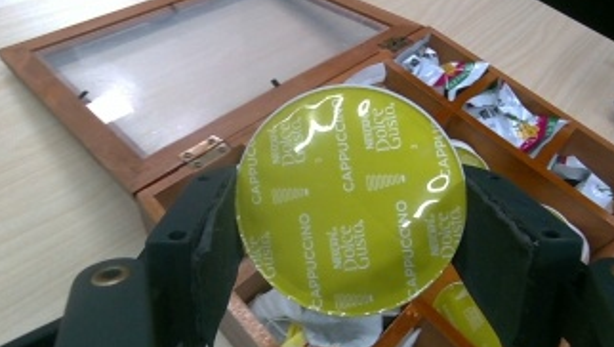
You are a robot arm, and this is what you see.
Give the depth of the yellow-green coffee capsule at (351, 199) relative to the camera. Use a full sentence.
From where the picture was taken, the yellow-green coffee capsule at (351, 199) is about 9.2 centimetres away.

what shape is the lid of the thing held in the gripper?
it's round, like a flat disc.

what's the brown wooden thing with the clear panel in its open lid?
a storage box with compartments

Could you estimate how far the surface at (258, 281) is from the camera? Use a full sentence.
Looking through the camera, the surface at (258, 281) is about 19.2 centimetres away.

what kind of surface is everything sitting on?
a pale wood-look tabletop

